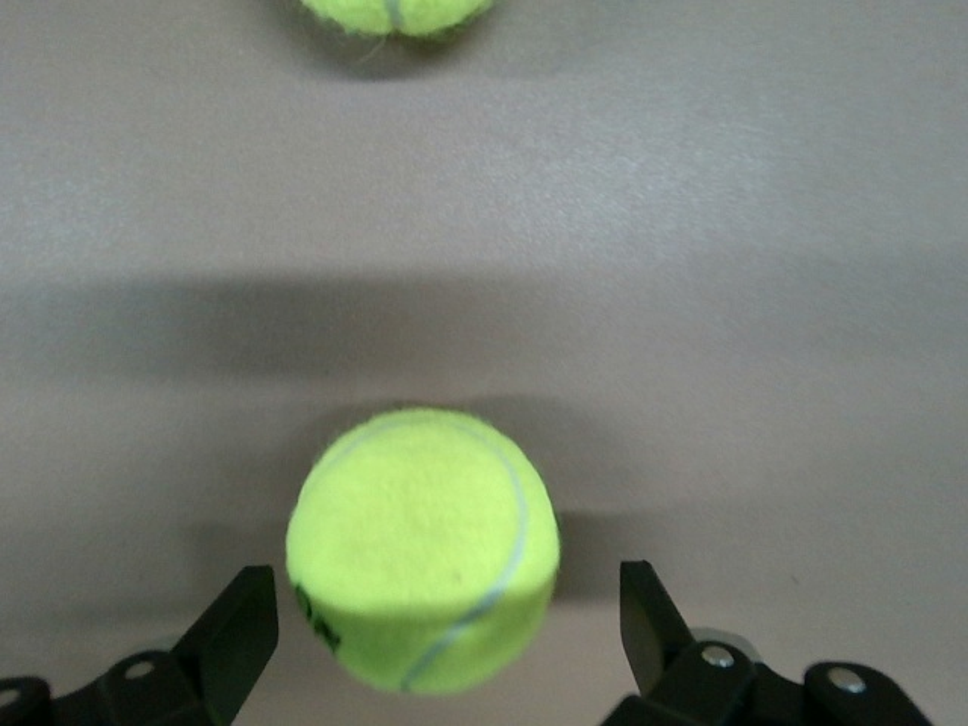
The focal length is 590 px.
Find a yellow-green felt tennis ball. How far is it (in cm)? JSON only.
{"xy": [421, 537], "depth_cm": 12.0}
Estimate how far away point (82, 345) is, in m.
0.163
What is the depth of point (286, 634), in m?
0.179
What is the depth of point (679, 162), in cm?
16.0
